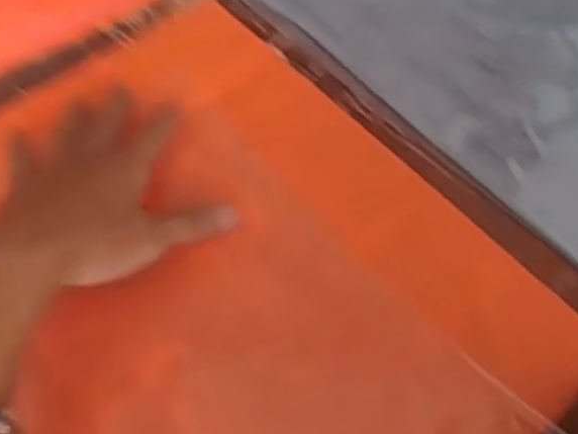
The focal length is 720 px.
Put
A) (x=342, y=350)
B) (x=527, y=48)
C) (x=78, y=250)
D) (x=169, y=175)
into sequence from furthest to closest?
(x=527, y=48)
(x=169, y=175)
(x=342, y=350)
(x=78, y=250)

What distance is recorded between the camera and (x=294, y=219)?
0.432 meters

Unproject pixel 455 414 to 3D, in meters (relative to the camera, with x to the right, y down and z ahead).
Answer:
(0.081, 0.095, 0.354)

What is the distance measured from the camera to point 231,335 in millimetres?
385

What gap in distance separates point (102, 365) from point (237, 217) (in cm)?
11.1

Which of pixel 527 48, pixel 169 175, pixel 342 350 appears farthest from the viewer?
pixel 527 48

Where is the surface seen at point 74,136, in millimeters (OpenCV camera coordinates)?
(-131, -50, 447)

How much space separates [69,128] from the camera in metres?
0.454

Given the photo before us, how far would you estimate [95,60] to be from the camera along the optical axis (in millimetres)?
493

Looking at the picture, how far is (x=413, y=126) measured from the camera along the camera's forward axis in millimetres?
465

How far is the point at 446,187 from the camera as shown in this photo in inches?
17.34

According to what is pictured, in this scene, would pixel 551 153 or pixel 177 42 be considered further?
pixel 177 42

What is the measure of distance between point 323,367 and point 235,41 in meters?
0.244

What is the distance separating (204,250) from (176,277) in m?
0.023

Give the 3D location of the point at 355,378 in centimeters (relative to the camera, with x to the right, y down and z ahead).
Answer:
(3.4, 8.2, 37.3)

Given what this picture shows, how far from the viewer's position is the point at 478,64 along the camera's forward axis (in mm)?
484

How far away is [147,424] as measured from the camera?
14.26 inches

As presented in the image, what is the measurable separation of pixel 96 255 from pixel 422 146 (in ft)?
0.704

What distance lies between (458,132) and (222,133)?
15.3cm

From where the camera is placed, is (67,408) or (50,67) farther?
(50,67)

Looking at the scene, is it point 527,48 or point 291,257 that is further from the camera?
point 527,48

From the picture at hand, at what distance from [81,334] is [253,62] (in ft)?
0.707

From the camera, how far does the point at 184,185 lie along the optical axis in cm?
43.5
